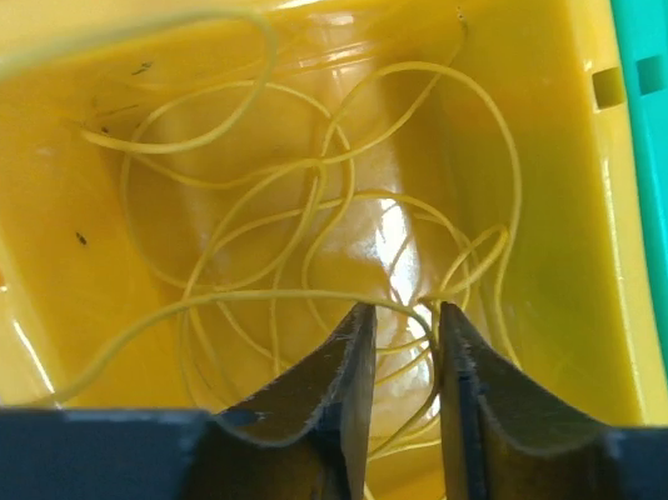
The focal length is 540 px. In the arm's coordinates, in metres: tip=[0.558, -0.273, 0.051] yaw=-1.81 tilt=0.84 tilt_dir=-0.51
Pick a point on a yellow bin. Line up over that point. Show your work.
Yellow bin: pixel (495, 11)
Spot straight below the gripper: (387, 301)
Gap right in the picture ~ 0.007 m
Gap up in the picture ~ 0.071 m
Picture right, in the arm's axes = (cos(yaw), sin(yaw)) = (cos(-1.81), sin(-1.81)) = (-0.237, -0.972)
Picture up, in the arm's axes = (-sin(yaw), cos(yaw)) = (0.972, -0.237)
Move = gap right * picture right + gap up * picture up = 0.007 * (-0.237, -0.972) + 0.071 * (0.972, -0.237) = (0.067, -0.024) m
Target = tip + move = (0.558, -0.273) + (0.067, -0.024) = (0.625, -0.297) m
Distance to move = sqrt(0.067**2 + (-0.024)**2) = 0.071 m
Lined up to begin with (within 0.02 m)? 0.071 >= 0.02, so no
